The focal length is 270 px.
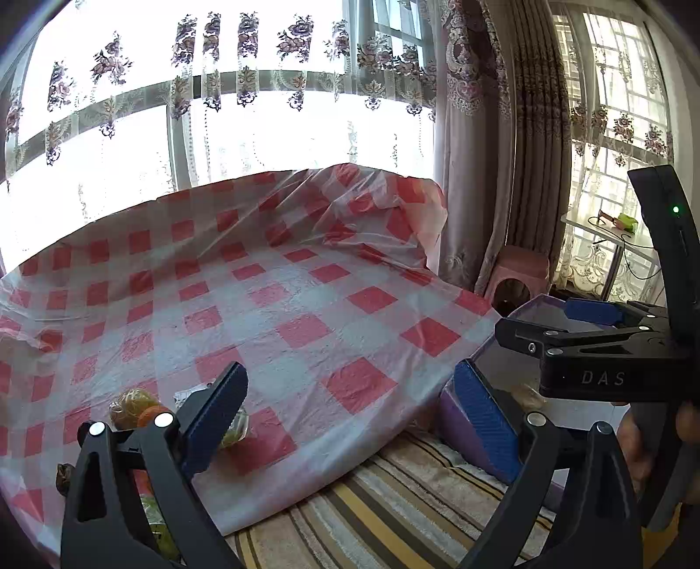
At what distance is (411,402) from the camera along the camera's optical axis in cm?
23.4

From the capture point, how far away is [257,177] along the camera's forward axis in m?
0.625

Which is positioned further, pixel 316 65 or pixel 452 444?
pixel 316 65

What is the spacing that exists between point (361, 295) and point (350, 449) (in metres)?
0.243

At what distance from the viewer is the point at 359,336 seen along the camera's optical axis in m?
0.322

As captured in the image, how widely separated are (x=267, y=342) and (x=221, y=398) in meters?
0.236

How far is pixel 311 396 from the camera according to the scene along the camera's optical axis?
24.5 cm

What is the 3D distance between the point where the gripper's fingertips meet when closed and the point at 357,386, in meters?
0.138

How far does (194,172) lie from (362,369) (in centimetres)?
68.2

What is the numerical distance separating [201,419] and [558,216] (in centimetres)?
168.5

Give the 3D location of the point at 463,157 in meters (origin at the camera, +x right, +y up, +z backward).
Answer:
(0.451, 0.533, -0.923)

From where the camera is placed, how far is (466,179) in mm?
969

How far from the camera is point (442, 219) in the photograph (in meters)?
0.501

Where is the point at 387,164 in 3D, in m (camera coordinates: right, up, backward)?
(0.136, 0.478, -0.944)

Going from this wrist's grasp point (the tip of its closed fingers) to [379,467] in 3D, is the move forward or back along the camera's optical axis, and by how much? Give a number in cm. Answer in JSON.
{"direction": "forward", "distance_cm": 5.6}

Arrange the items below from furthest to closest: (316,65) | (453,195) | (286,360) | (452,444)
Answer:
(453,195) > (316,65) > (286,360) > (452,444)

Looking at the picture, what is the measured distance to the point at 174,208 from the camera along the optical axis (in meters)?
0.520

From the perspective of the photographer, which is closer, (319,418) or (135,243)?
(319,418)

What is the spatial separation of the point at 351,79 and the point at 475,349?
3.194 ft

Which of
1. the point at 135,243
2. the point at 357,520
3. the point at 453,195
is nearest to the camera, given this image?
the point at 357,520

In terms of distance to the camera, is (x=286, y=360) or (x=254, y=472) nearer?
(x=254, y=472)

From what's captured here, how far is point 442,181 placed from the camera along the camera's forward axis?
1051mm

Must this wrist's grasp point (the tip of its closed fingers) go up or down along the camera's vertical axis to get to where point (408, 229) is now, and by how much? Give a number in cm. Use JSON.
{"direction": "up", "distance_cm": 13.9}

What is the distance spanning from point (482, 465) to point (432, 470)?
5.3 centimetres

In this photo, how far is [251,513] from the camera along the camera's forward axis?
139mm

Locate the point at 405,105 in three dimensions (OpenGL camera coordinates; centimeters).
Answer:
(22.1, 75.8, -90.4)

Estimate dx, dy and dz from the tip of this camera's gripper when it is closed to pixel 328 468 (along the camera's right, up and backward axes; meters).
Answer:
(-0.018, -0.105, -0.048)
